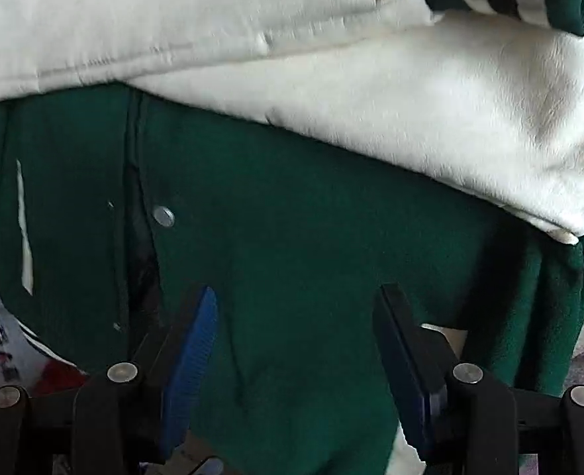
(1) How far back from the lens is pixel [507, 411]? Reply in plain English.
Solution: It's about 6.5 centimeters away.
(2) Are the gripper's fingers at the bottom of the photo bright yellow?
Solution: No, they are black.
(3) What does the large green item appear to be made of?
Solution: Soft fabric.
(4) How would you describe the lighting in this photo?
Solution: Rather dim.
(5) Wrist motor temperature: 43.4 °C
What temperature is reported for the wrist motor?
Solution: The wrist motor temperature is reported as 43.4 °C.
